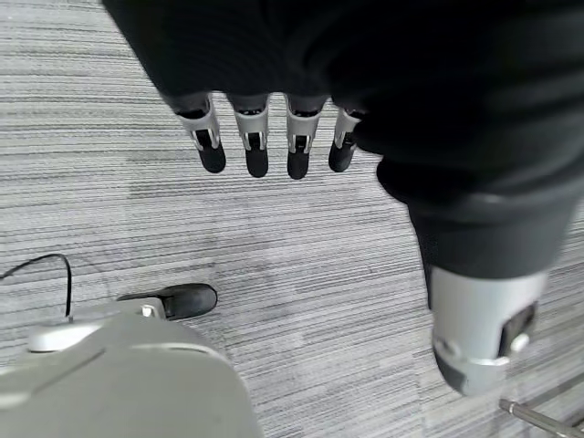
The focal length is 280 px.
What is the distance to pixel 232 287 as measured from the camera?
24.40 inches

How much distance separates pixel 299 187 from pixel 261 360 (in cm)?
40.7

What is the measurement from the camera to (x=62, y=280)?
1.729ft

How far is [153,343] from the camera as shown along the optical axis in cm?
16.3

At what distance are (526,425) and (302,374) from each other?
775 millimetres

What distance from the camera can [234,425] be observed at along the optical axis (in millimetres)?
121

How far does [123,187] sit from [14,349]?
1.124ft

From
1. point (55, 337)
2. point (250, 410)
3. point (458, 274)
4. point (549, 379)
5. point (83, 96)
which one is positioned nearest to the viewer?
point (458, 274)

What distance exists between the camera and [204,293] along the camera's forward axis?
0.59 meters

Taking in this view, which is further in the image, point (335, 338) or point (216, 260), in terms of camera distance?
point (335, 338)

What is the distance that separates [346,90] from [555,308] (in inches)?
50.56

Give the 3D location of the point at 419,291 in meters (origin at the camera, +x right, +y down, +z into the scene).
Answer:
(0.331, 0.155, 0.780)

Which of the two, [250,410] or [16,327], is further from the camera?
[16,327]

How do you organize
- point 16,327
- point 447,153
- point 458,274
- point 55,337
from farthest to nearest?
point 16,327, point 55,337, point 458,274, point 447,153

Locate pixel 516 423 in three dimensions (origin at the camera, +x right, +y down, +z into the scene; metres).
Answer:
(0.661, 0.575, 0.857)

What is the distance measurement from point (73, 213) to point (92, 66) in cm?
29.7

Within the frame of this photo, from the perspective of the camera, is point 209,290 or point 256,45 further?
point 209,290

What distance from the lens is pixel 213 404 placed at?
4.97 inches

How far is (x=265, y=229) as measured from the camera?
0.65m

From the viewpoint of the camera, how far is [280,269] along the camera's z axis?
0.66 meters

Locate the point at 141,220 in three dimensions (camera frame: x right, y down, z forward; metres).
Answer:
(-0.316, -0.030, 0.574)

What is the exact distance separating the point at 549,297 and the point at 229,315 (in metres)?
1.06

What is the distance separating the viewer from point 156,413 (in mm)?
112
